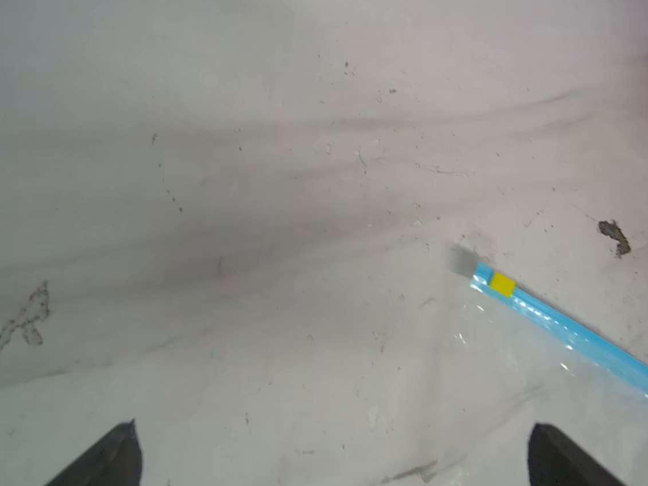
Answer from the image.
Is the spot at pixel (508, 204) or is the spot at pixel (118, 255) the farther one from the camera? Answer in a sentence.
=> Of the spot at pixel (508, 204) and the spot at pixel (118, 255), the camera is farther from the spot at pixel (508, 204).
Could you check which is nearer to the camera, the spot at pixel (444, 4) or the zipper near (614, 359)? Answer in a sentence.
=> Between the spot at pixel (444, 4) and the zipper near (614, 359), the one more in the foreground is the zipper near (614, 359).
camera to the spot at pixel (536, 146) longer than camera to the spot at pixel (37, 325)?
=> yes
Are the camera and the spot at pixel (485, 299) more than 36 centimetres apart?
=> no
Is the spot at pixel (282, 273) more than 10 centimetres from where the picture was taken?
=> yes
